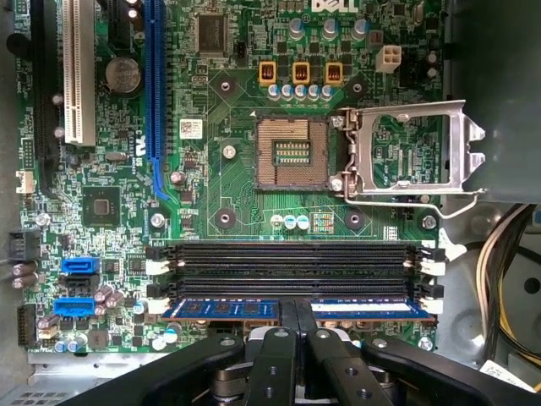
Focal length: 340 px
The ram at (227, 308) appears at a camera distance of 17.6 centimetres.
Measured point to point, the ram at (227, 308) and the open socket at (292, 151) are 9.3 centimetres apart.
Along the camera's viewing axis, the open socket at (292, 151) is 19.1 centimetres out.
Between the surface at (523, 189) and the surface at (413, 329), the greater distance from the camera belongs to the surface at (413, 329).
